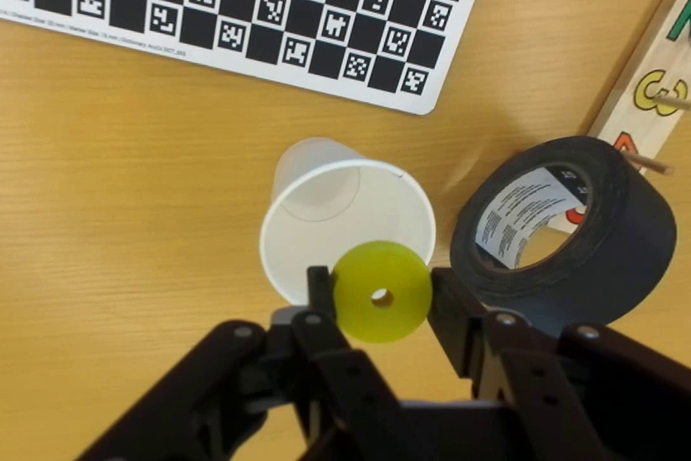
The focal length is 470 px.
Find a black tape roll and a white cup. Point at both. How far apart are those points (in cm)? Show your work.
Black tape roll: pixel (621, 237), depth ~ 24.4 cm
White cup: pixel (327, 240), depth ~ 32.3 cm
Gap in the image plane ~ 14.7 cm
Depth gap = 32.3 - 24.4 = 7.9 cm
Distance = sqrt(gap in the image plane**2 + depth gap**2) = sqrt(14.7**2 + 7.9**2) = 16.7 cm
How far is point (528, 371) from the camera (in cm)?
9.7
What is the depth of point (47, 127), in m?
0.295
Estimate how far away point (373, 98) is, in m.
0.308
